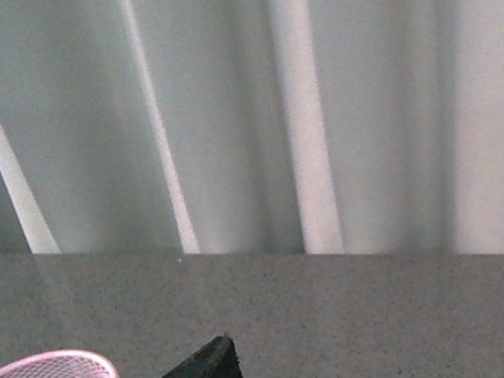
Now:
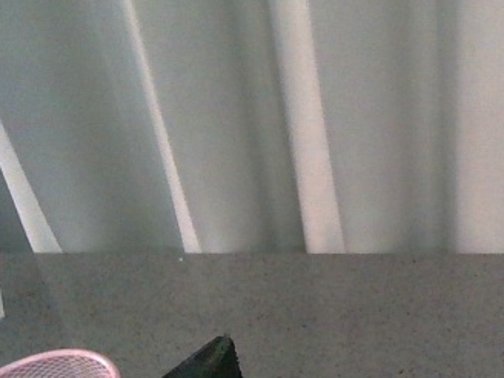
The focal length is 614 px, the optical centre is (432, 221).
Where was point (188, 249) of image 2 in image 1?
[187, 250]
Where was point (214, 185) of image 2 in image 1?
[213, 186]
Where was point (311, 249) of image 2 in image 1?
[309, 250]
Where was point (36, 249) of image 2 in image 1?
[35, 250]
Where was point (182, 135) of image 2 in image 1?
[180, 137]
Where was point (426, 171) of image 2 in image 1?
[425, 172]
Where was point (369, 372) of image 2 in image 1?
[368, 373]
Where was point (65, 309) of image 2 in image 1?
[64, 310]
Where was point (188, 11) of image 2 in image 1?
[187, 12]
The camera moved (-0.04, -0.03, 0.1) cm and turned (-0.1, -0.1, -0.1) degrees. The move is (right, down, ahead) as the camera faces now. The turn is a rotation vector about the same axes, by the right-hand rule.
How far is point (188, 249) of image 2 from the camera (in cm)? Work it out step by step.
Same point in image 1: (187, 250)
Lens distortion: small
Corrected for the turn = (187, 250) rotated by (0.1, 0.1, 0.1) degrees = (188, 248)
Shift in y = 248 - 249 = -1 px, too small to triangulate
Depth ≈ 66.5 cm
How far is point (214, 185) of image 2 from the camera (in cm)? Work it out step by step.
Same point in image 1: (213, 186)
Lens distortion: small
Corrected for the turn = (213, 186) rotated by (0.1, 0.1, 0.1) degrees = (214, 185)
Shift in x = 214 - 214 = 0 px, too small to triangulate
Depth ≈ 62.9 cm
